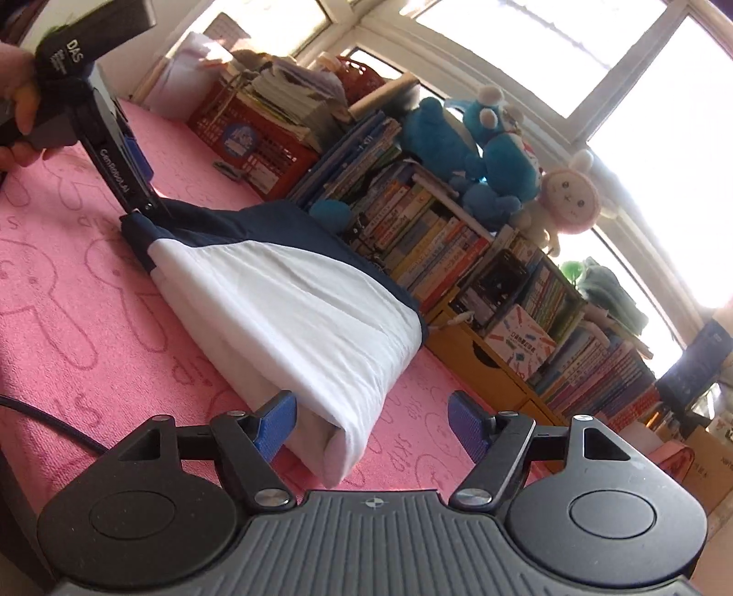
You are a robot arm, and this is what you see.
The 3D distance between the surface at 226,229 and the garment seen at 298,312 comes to 105 mm.
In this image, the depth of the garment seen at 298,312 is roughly 211 mm.
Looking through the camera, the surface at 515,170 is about 576 mm away.
